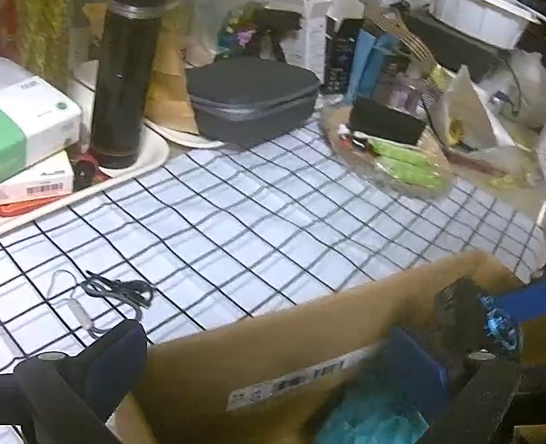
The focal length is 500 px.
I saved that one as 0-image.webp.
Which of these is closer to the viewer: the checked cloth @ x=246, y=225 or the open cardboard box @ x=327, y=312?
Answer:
open cardboard box
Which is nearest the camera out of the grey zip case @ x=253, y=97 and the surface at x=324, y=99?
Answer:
grey zip case @ x=253, y=97
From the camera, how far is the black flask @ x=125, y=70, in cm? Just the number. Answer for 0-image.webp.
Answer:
50.9
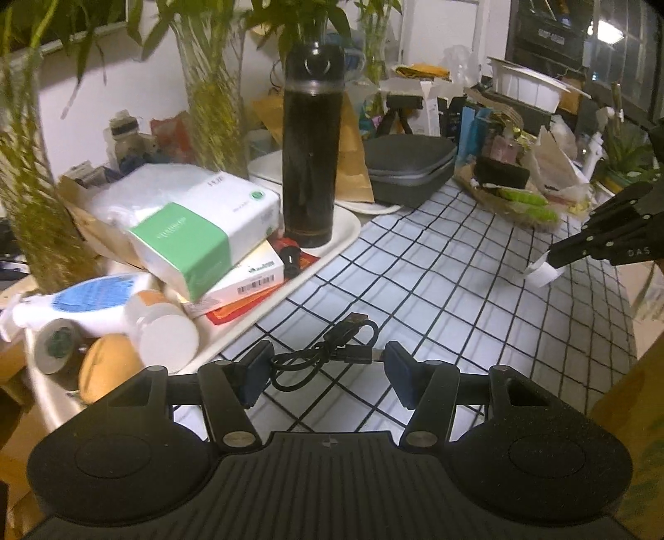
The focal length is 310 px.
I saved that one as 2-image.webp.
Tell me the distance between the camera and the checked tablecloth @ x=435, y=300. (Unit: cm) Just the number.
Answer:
32.4
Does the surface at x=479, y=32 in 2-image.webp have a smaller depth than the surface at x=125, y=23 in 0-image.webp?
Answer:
no
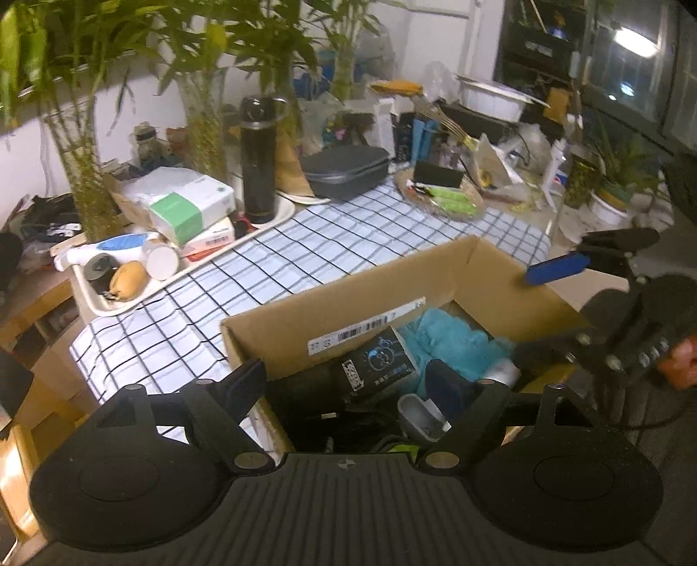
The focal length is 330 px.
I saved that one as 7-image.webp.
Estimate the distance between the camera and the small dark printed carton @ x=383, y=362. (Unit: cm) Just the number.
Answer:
26.8
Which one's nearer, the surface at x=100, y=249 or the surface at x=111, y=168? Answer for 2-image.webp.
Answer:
surface at x=100, y=249
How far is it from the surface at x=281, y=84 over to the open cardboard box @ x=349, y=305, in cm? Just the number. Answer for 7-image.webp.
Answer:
64.2
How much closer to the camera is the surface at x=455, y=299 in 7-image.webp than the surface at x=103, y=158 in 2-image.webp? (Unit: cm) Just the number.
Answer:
23.6
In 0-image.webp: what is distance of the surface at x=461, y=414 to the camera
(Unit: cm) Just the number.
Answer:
7.8
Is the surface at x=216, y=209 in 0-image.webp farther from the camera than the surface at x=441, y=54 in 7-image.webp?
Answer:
no
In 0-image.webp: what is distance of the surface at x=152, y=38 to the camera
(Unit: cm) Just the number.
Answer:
50.3
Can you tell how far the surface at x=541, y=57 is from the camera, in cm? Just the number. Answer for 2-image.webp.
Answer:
79.1
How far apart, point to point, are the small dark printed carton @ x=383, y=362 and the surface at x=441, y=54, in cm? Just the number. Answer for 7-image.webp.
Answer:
142.3
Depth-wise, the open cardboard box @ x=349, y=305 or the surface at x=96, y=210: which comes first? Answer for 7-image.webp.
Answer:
open cardboard box @ x=349, y=305
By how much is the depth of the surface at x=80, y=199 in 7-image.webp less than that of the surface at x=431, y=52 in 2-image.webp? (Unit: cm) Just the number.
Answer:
58.6
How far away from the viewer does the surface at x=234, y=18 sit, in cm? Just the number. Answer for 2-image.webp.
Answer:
25.7
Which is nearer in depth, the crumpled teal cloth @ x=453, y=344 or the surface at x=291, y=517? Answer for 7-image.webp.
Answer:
surface at x=291, y=517
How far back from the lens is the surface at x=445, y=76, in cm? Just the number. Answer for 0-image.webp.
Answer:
84.8
